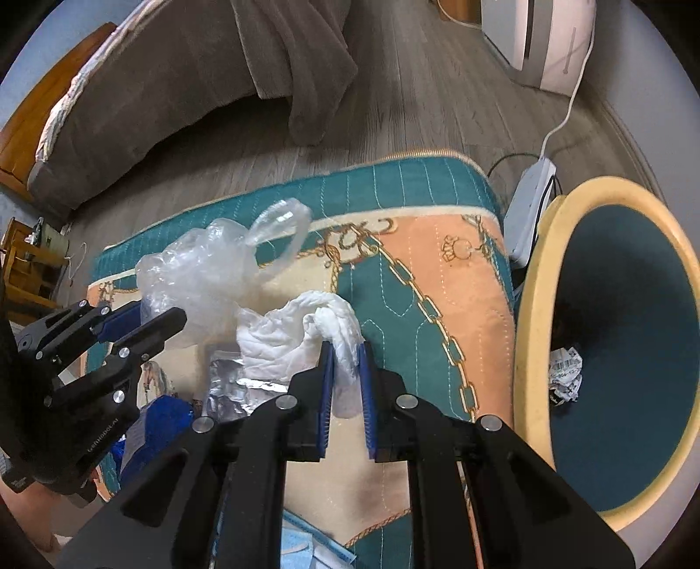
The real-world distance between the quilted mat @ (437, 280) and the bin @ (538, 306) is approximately 65 millimeters.
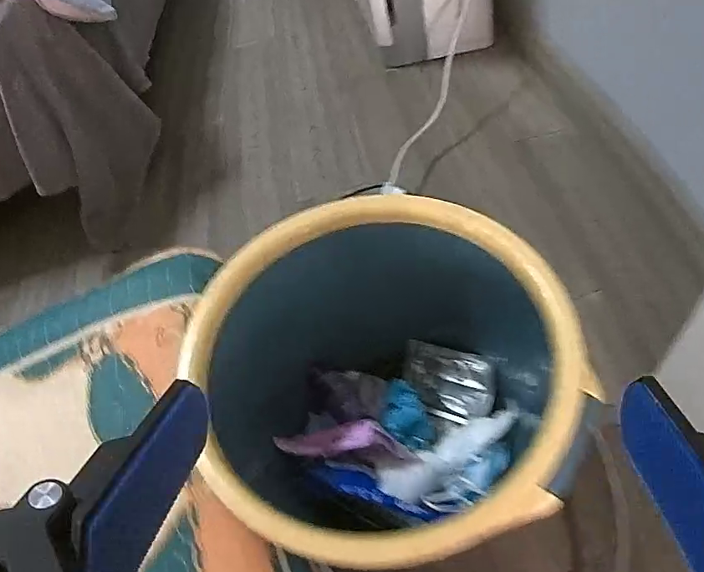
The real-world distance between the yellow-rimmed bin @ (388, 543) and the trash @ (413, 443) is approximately 196 millimeters.
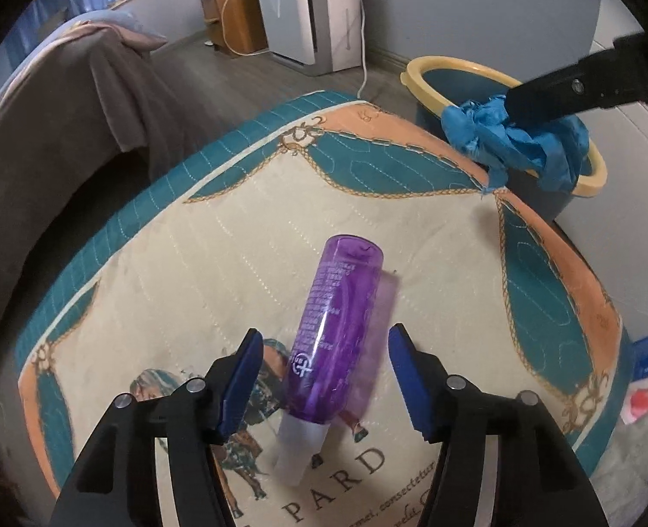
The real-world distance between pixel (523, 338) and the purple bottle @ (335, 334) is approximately 112 millimeters.
